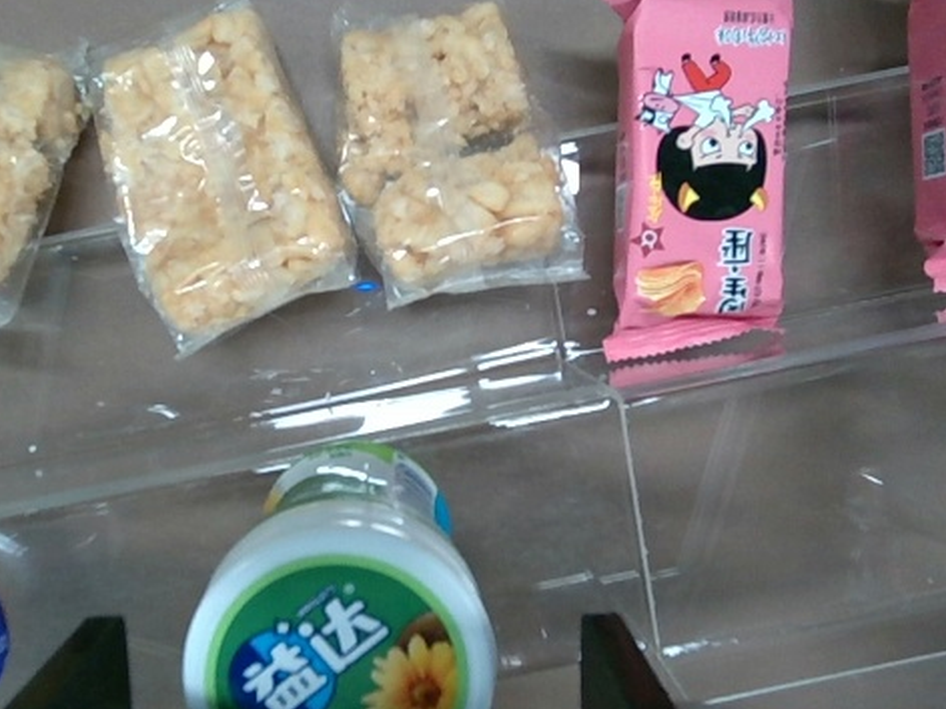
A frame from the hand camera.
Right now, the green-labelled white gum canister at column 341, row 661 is 2.2 centimeters from the gripper tips.
